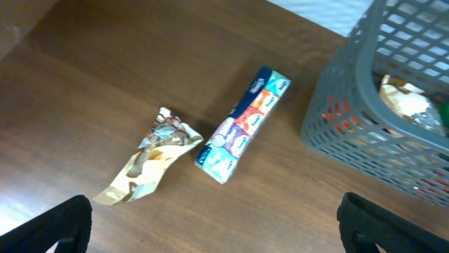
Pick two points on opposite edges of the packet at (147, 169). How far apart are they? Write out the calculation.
Physical size ≈ 18.0 cm
Edges: (123, 203), (182, 123)
Size in the image = sqrt((182 - 123)^2 + (203 - 123)^2) = 99 px
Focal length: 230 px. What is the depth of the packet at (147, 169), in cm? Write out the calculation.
Distance from the camera = focal length * physical size / size in the image = 230 * 18.0 / 99 = 41.8 cm
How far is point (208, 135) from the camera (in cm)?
50.6
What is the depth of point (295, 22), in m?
0.630
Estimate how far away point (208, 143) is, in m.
0.442
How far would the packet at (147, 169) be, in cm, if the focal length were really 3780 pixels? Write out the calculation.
Distance from the camera = focal length * physical size / size in the image = 3780 * 18.0 / 99 = 687.3 cm
